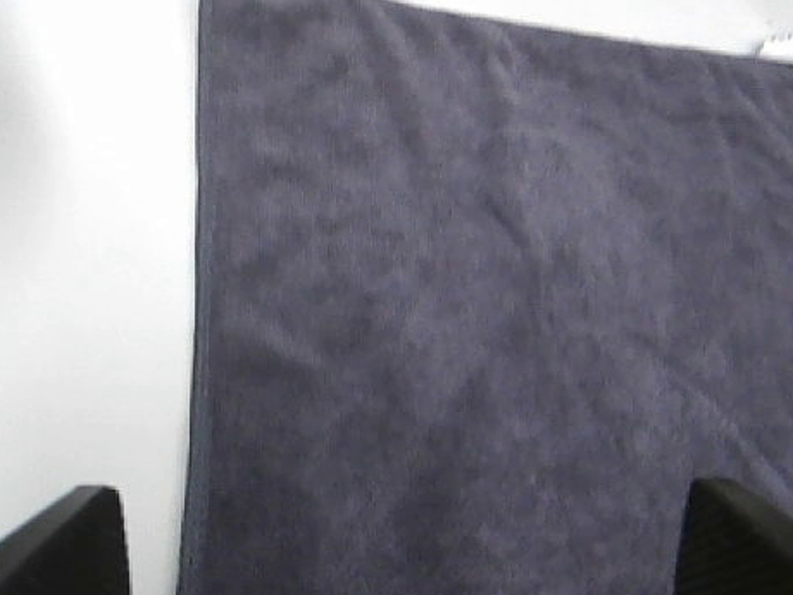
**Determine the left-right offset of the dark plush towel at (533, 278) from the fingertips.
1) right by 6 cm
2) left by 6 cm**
1

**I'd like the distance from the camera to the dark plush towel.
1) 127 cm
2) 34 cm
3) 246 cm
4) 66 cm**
2

